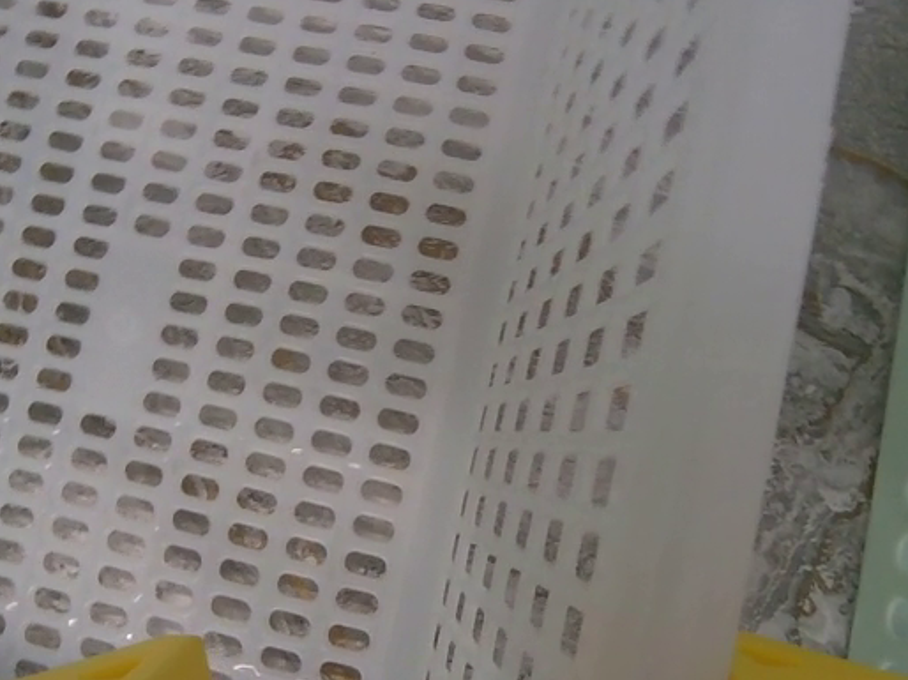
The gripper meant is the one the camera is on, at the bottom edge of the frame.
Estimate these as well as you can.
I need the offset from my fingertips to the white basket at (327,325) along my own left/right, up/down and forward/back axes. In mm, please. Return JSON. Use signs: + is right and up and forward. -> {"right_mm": -28, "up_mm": 12, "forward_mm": 105}
